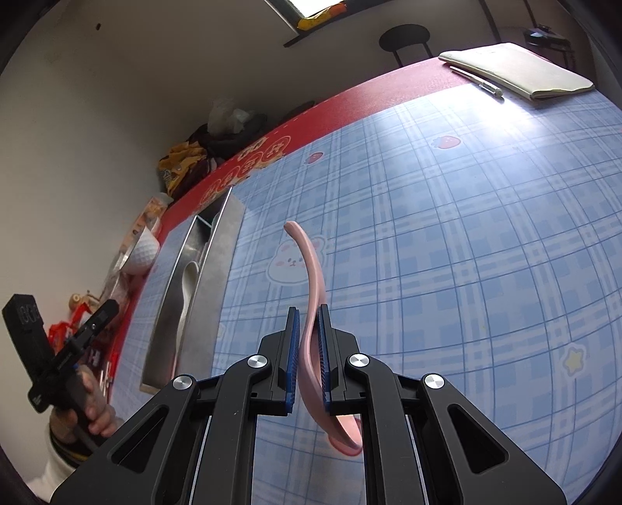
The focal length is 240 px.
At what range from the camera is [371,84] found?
1.225ft

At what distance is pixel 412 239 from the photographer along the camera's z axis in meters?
0.157

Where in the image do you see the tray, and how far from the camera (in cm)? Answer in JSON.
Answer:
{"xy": [210, 272], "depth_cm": 24.4}

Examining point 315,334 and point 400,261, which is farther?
point 400,261

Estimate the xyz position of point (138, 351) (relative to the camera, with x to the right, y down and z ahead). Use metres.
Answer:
(-0.315, 0.175, 0.342)

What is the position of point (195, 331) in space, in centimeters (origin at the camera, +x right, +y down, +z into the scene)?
(-10.4, 6.8, 20.1)

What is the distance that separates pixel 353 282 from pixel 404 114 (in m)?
0.237

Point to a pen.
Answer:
[486,85]

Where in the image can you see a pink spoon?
(311, 272)

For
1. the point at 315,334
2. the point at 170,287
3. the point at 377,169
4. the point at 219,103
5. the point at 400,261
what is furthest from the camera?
the point at 219,103

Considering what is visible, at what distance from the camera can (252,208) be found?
336 millimetres

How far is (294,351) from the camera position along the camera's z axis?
0.290 feet

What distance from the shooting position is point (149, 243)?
0.540 metres

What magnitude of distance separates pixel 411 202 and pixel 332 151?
162 mm

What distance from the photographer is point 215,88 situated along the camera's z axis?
1.019m

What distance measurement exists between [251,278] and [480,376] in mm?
218

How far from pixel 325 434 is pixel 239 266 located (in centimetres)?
20.3

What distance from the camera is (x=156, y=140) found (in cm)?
100.2

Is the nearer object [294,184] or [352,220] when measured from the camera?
[352,220]

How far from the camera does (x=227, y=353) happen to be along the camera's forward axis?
20.3 centimetres
